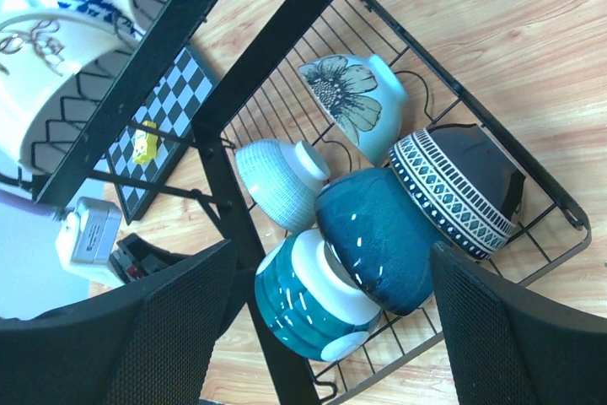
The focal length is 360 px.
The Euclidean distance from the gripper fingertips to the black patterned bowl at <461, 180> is 9 cm.
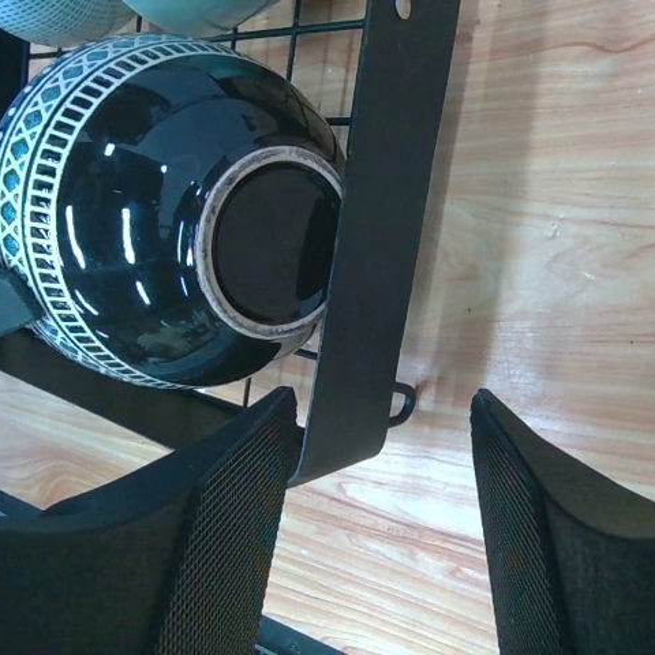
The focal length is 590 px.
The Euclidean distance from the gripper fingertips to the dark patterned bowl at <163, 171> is 8 cm.
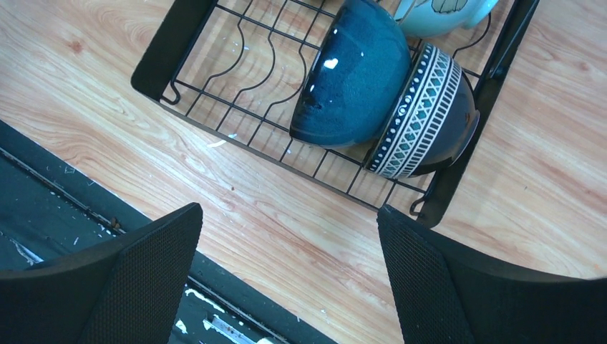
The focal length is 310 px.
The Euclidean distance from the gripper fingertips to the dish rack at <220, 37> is 27 cm.
